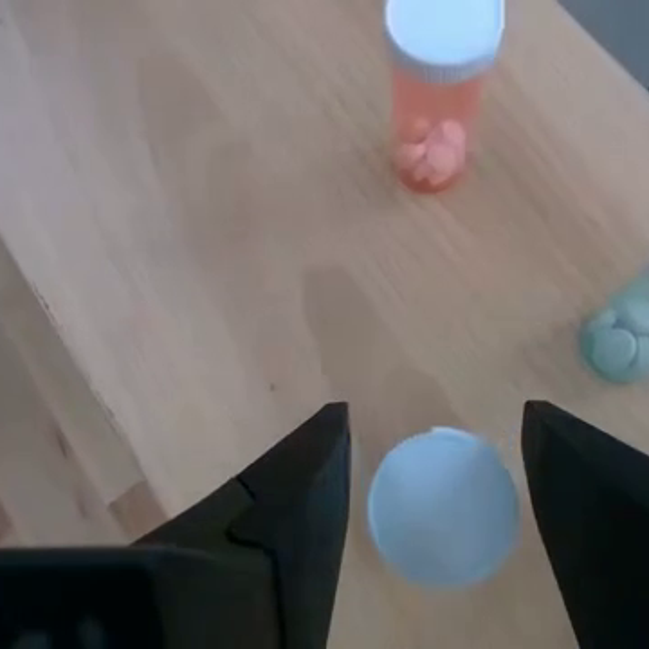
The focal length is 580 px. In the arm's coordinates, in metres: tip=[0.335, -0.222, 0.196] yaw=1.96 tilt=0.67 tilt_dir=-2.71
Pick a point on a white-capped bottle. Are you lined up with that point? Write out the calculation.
White-capped bottle: pixel (444, 509)
Spot straight below the gripper: (447, 426)
Gap right in the image ~ -0.001 m
Gap up in the image ~ -0.015 m
Image right, in the arm's axes = (cos(yaw), sin(yaw)) = (cos(1.96), sin(1.96)) = (-0.379, 0.925)
Image up, in the arm's axes = (-sin(yaw), cos(yaw)) = (-0.925, -0.379)
Move = gap right * image right + gap up * image up = -0.001 * (-0.379, 0.925) + (-0.015) * (-0.925, -0.379) = (0.014, 0.005) m
Goal = tip + move = (0.335, -0.222) + (0.014, 0.005) = (0.349, -0.217) m
Distance to move = sqrt(0.014**2 + 0.005**2) = 0.015 m
Lined up (within 0.02 m)? 0.015 < 0.02, so yes
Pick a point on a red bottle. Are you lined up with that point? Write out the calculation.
Red bottle: pixel (437, 109)
Spot straight below the gripper: (447, 426)
Gap right in the image ~ 0.000 m
Gap up in the image ~ 0.077 m
Image right, in the arm's axes = (cos(yaw), sin(yaw)) = (cos(1.96), sin(1.96)) = (-0.379, 0.925)
Image up, in the arm's axes = (-sin(yaw), cos(yaw)) = (-0.925, -0.379)
Move = gap right * image right + gap up * image up = 0.000 * (-0.379, 0.925) + 0.077 * (-0.925, -0.379) = (-0.071, -0.029) m
Goal = tip + move = (0.335, -0.222) + (-0.071, -0.029) = (0.264, -0.251) m
Distance to move = sqrt((-0.071)**2 + (-0.029)**2) = 0.077 m
Lined up (within 0.02 m)? 0.077 >= 0.02, so no
